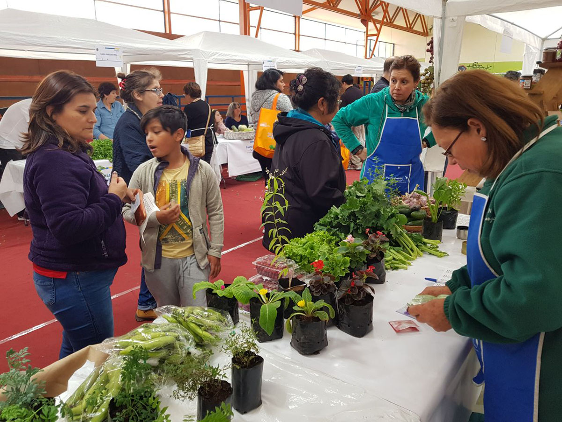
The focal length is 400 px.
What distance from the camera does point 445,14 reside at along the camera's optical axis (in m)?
3.58

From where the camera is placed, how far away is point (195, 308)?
139cm

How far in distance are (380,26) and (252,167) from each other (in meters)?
16.9

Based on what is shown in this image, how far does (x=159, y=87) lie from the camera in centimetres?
290

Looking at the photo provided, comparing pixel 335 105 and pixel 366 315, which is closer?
pixel 366 315

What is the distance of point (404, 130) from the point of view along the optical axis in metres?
3.21

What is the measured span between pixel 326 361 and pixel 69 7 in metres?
12.4

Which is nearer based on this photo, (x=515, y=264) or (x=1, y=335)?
(x=515, y=264)

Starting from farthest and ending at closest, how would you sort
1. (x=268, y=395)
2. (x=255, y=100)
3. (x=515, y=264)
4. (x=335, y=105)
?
(x=255, y=100) → (x=335, y=105) → (x=268, y=395) → (x=515, y=264)

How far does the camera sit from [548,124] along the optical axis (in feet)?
3.56

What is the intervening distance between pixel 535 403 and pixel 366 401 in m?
0.47

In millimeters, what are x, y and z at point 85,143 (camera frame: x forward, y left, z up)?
(1817, 877, 304)

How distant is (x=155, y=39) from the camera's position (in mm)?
6945

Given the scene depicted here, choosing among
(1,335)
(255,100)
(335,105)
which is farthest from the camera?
(255,100)

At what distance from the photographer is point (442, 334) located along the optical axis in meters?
1.45

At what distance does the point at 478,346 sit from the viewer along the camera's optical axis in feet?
4.28

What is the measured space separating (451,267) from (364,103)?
68.4 inches

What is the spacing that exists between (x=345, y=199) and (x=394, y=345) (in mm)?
1045

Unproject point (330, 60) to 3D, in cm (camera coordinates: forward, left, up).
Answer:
(1125, -138, 418)

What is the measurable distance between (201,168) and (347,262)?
1113 millimetres

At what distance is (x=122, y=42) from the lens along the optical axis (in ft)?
20.2

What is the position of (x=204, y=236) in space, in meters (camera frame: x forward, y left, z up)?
(2.31, 0.44, -0.14)

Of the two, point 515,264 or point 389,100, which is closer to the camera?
point 515,264
